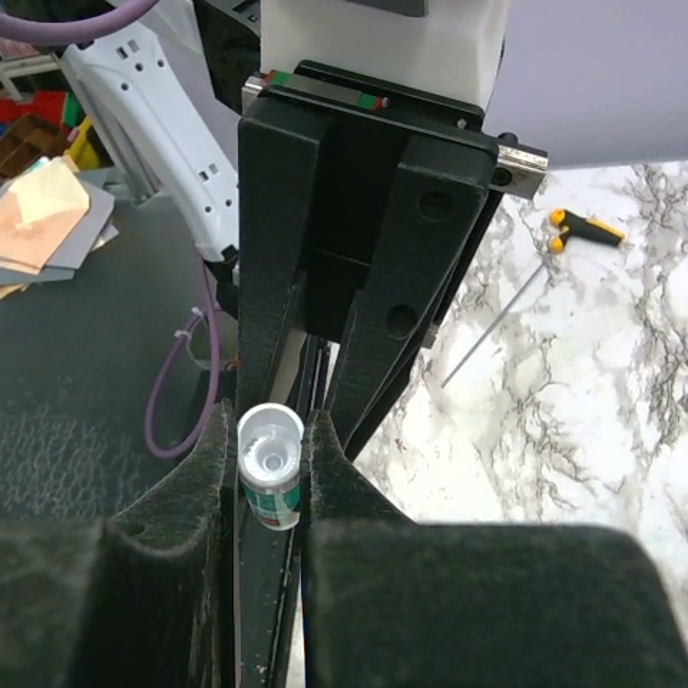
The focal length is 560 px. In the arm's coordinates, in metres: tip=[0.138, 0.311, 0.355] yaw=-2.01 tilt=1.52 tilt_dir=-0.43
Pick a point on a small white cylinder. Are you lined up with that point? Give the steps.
Small white cylinder: at (270, 429)
Going straight down, the gripper lands at: (391, 646)
Error right in the picture ≈ -0.001 m
Error up in the picture ≈ -0.007 m (measured parallel to the ground, though from here the point appears above the landing spot)
Picture right, in the arm's axes = (cos(yaw), sin(yaw)) = (cos(-2.01), sin(-2.01)) = (-0.425, -0.905)
Picture up, in the arm's axes = (-sin(yaw), cos(yaw)) = (0.905, -0.425)
Move = error right × picture right + error up × picture up = -0.001 × (-0.425, -0.905) + (-0.007) × (0.905, -0.425) = (-0.006, 0.004) m
Goal = tip + move = (0.138, 0.311) + (-0.006, 0.004) = (0.132, 0.315) m
Length of the move = √((-0.006)² + 0.004²) = 0.007 m
Lined up (within 0.02 m)? 0.007 < 0.02, so yes
